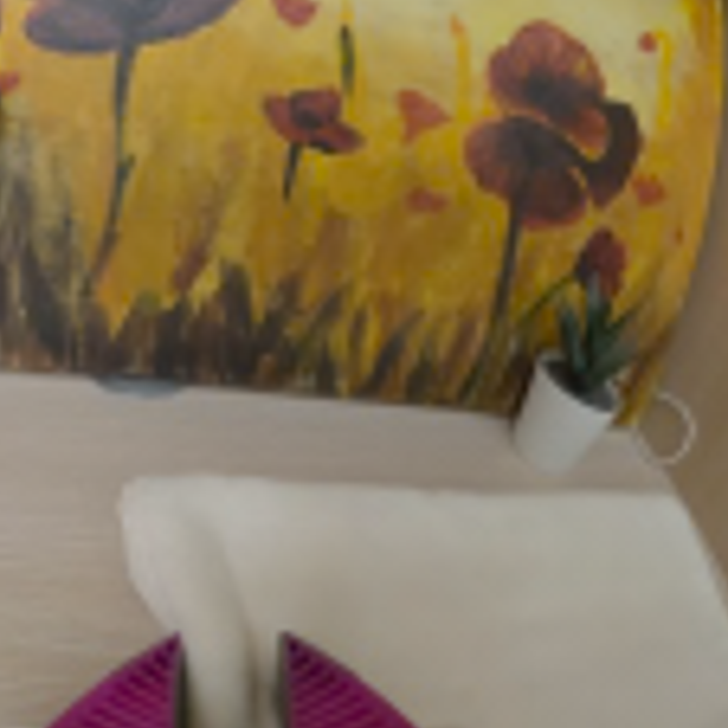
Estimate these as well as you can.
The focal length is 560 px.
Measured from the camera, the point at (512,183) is 29 cm away.
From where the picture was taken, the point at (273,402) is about 31 cm away.
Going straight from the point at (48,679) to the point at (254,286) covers 20 cm.
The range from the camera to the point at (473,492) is 27 cm.
